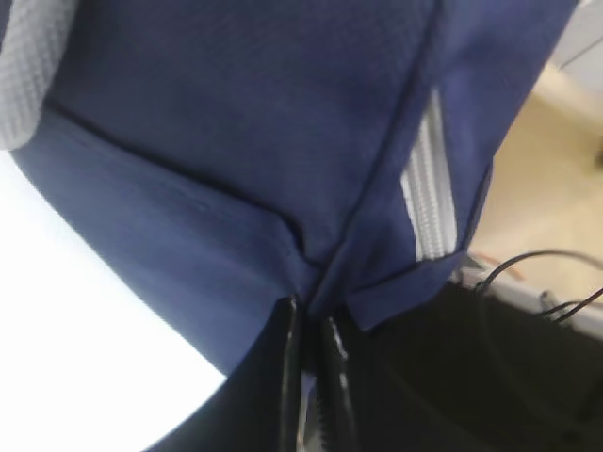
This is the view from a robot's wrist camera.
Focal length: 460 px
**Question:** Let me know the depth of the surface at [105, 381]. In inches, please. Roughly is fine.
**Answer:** approximately 9 inches

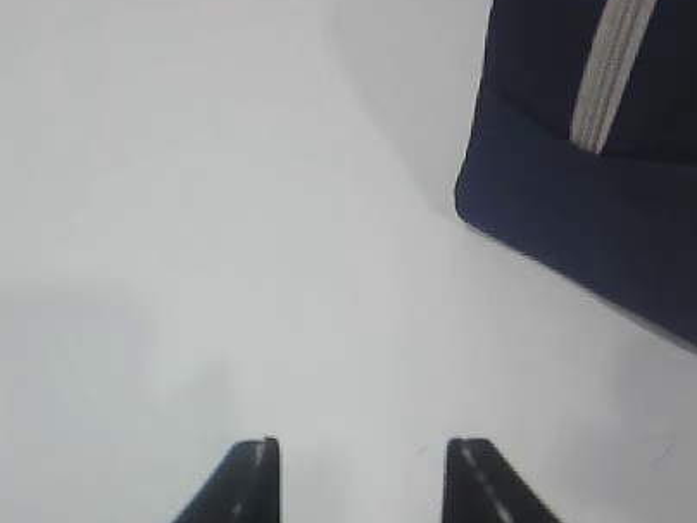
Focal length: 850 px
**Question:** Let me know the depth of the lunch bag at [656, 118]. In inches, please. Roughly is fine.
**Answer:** approximately 10 inches

